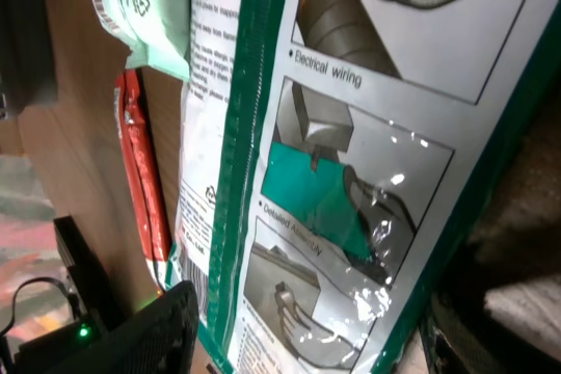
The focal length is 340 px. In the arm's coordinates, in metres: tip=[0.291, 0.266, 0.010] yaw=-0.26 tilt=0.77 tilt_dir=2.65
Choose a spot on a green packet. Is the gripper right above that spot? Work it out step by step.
Green packet: at (147, 22)
Where the gripper would land: (355, 276)
Gap right in the image ≈ -0.088 m
Gap up in the image ≈ 0.086 m
Image right, in the arm's axes = (cos(yaw), sin(yaw)) = (cos(-0.26), sin(-0.26)) = (0.966, -0.257)
Image up, in the arm's axes = (-sin(yaw), cos(yaw)) = (0.257, 0.966)
Move = gap right × image right + gap up × image up = -0.088 × (0.966, -0.257) + 0.086 × (0.257, 0.966) = (-0.063, 0.106) m
New position = tip + move = (0.291, 0.266) + (-0.063, 0.106) = (0.228, 0.372) m
Distance to move = √((-0.063)² + 0.106²) = 0.123 m
Lined up (within 0.02 m)? 0.123 ≥ 0.02, so no
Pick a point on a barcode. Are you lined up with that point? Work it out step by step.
Barcode: at (114, 29)
Where the gripper would land: (355, 276)
Gap right in the image ≈ -0.129 m
Gap up in the image ≈ 0.089 m
Image right, in the arm's axes = (cos(yaw), sin(yaw)) = (cos(-0.26), sin(-0.26)) = (0.966, -0.257)
Image up, in the arm's axes = (-sin(yaw), cos(yaw)) = (0.257, 0.966)
Move = gap right × image right + gap up × image up = -0.129 × (0.966, -0.257) + 0.089 × (0.257, 0.966) = (-0.102, 0.119) m
New position = tip + move = (0.291, 0.266) + (-0.102, 0.119) = (0.189, 0.385) m
Distance to move = √((-0.102)² + 0.119²) = 0.157 m
Lined up (within 0.02 m)? 0.157 ≥ 0.02, so no
